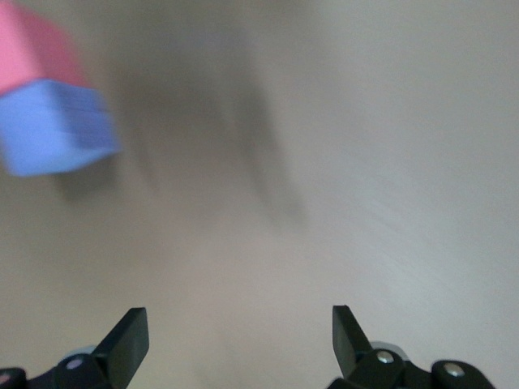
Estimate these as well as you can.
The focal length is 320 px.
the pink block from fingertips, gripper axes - left: 17.0 cm, then up: 16.6 cm, then forward: 10.9 cm
